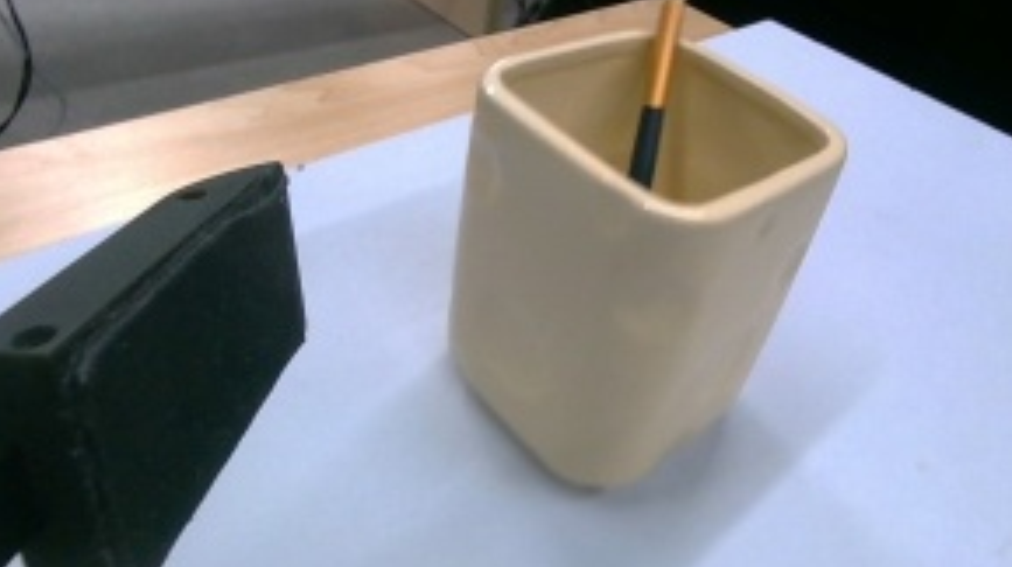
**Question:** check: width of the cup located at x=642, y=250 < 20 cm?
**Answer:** yes

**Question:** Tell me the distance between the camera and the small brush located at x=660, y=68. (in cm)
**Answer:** It's about 23.6 cm away.

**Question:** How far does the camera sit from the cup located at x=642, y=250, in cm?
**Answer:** 17.3 cm, roughly.

